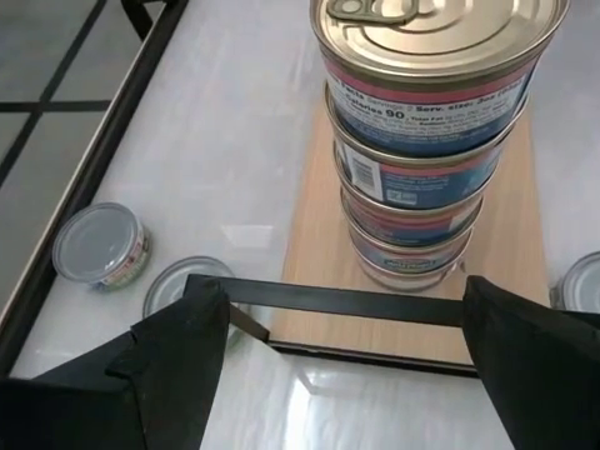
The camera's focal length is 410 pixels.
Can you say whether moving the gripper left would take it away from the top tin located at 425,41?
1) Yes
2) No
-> 1
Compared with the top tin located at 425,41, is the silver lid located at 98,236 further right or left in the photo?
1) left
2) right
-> 1
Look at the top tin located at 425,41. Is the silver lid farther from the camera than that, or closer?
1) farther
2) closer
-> 1
